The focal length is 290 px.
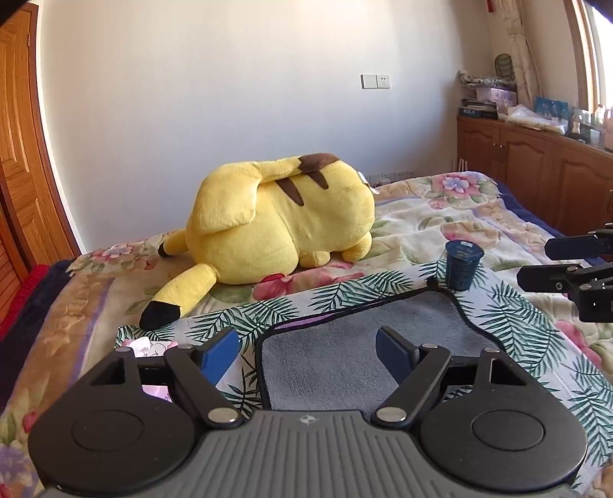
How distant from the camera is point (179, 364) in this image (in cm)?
8.3

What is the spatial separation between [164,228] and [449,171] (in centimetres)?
179.5

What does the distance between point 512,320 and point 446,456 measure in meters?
0.409

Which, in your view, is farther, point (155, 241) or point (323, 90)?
point (323, 90)

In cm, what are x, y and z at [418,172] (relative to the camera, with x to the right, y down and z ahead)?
(67.3, -57.3, 160.6)

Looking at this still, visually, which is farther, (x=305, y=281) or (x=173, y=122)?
(x=173, y=122)

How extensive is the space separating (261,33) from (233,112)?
1.495ft

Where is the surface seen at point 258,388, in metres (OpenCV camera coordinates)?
(-0.060, 0.144, 0.310)

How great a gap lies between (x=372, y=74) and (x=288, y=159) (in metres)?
1.187

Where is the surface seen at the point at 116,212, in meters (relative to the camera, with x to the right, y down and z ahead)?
(-1.098, -0.305, 1.328)

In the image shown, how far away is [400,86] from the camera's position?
1318 millimetres

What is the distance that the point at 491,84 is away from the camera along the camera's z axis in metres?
1.141

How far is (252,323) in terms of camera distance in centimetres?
41.2

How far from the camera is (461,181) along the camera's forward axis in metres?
0.836

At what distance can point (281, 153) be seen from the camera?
1402 mm

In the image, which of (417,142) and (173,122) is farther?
(417,142)

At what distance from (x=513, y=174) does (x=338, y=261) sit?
4.169 ft

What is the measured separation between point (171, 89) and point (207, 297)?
1.228 metres

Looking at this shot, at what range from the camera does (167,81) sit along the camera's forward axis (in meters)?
1.070

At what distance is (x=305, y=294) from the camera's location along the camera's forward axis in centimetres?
45.8

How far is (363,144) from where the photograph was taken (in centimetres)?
146.4

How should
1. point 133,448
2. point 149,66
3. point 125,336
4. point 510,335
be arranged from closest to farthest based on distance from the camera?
point 133,448 → point 510,335 → point 125,336 → point 149,66

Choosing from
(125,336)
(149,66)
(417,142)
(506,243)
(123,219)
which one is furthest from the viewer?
(417,142)
